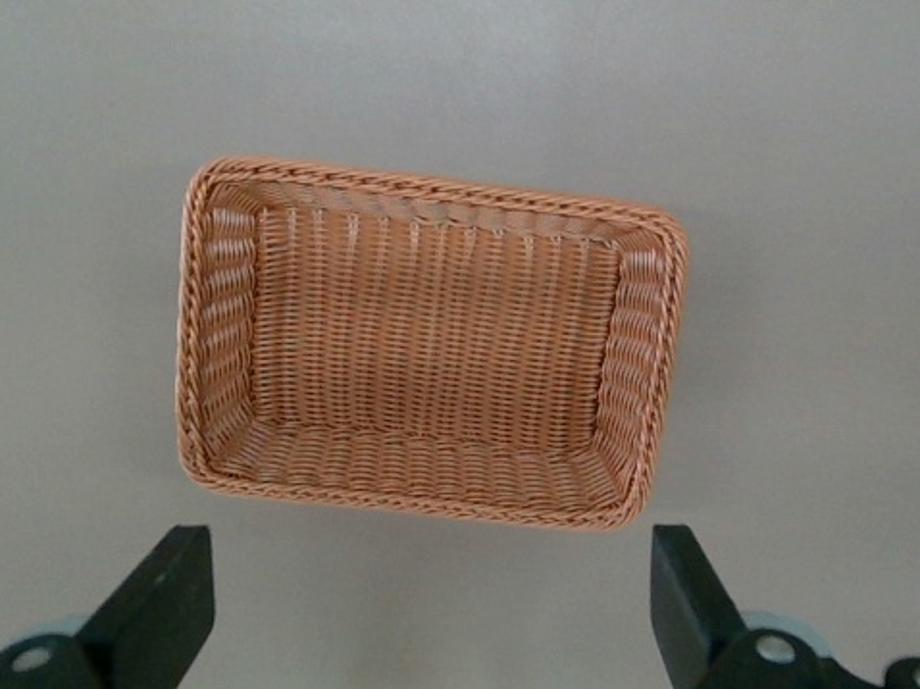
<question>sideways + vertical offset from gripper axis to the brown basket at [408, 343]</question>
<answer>left: 0.046 metres / down: 0.038 metres</answer>
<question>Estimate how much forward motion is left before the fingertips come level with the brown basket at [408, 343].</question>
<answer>0.410 metres</answer>
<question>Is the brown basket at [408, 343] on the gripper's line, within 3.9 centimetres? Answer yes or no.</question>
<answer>no</answer>
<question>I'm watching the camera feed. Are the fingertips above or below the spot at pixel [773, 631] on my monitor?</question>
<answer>above</answer>
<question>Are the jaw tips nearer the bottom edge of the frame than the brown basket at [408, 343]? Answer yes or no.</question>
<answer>yes</answer>
